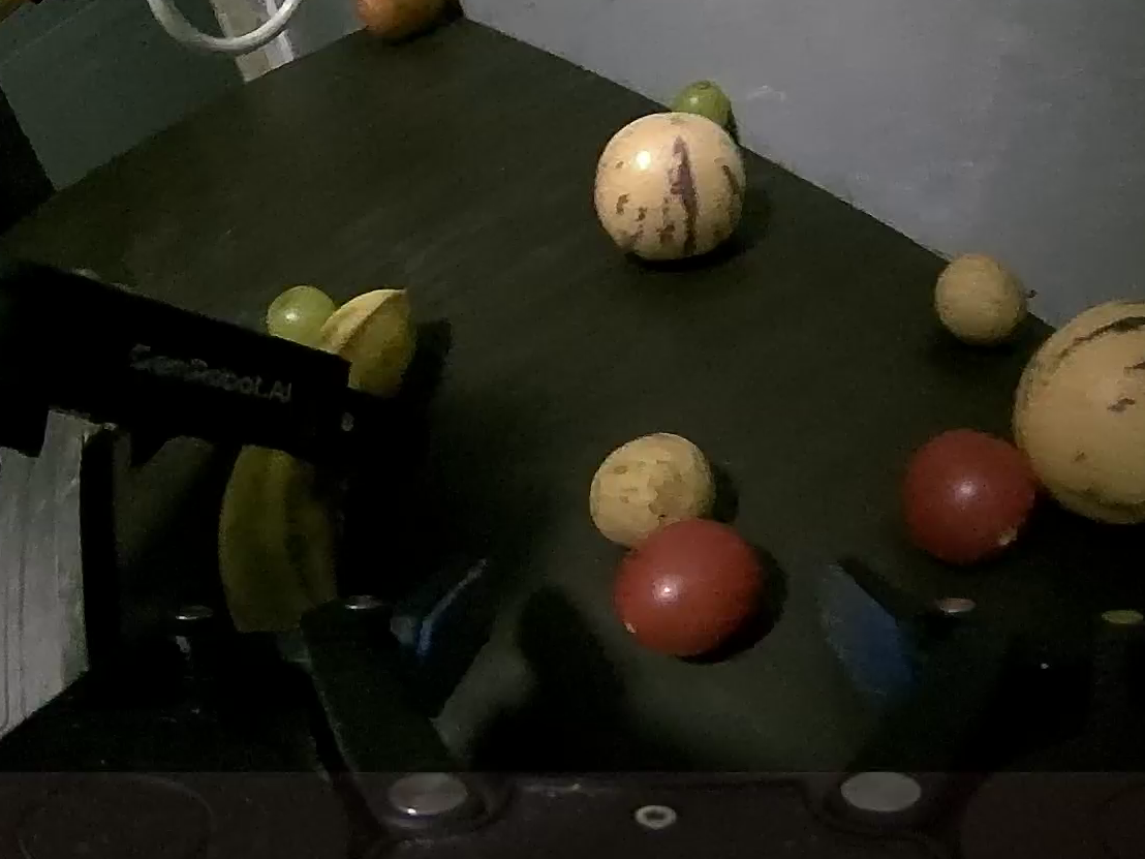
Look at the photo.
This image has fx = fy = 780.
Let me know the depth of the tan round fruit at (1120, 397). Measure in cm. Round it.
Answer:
14 centimeters
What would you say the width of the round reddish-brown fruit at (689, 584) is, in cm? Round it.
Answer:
3 centimeters
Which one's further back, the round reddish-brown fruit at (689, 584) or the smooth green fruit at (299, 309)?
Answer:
the smooth green fruit
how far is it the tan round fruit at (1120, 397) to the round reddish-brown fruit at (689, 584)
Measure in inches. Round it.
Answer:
4 inches
